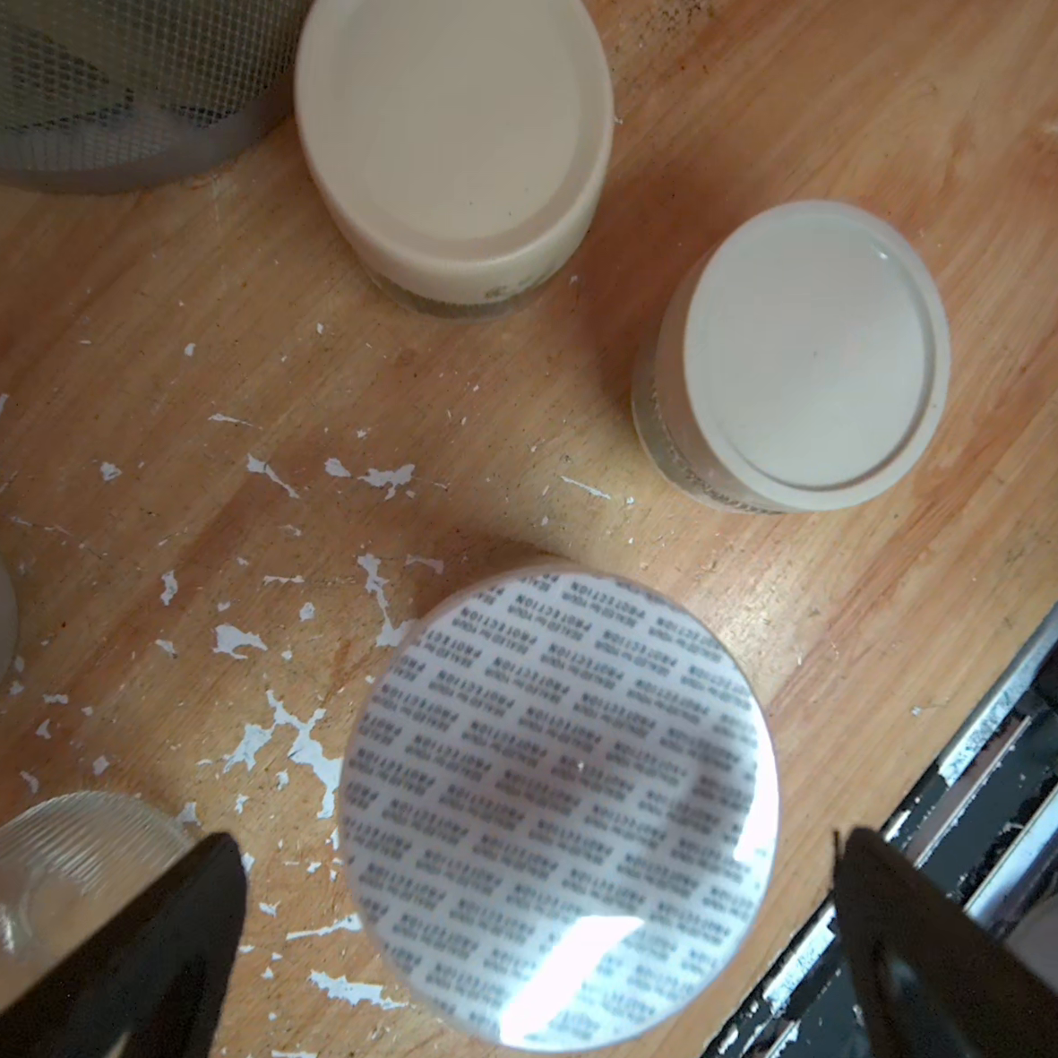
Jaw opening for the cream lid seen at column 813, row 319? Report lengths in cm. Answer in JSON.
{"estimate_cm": 7.7}
